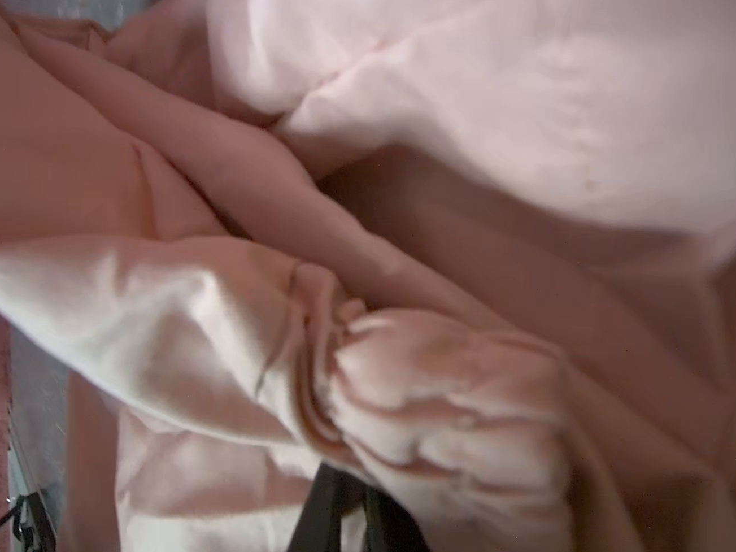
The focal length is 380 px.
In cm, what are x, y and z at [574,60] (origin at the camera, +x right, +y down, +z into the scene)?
(2.8, -2.7, 5.1)

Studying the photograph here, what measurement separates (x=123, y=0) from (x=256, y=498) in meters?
0.24

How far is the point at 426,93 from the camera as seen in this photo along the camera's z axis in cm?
6.4

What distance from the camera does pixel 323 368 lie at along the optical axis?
81 mm

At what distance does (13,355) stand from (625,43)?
69.2 centimetres

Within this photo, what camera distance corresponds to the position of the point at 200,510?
0.11 meters

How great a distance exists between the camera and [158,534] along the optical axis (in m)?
0.12

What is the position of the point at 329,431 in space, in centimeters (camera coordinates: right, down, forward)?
(-0.8, 3.1, 8.3)

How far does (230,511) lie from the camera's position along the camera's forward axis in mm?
107

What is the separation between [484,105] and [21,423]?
2.146ft

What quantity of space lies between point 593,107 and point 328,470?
79mm

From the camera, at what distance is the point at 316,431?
0.08 meters

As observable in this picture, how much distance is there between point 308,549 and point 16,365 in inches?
24.82

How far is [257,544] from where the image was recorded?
0.10m

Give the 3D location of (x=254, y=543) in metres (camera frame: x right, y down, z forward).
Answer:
(-0.030, 0.066, 0.103)

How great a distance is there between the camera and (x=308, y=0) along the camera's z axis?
6.5cm

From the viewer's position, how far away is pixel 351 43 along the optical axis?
0.07m
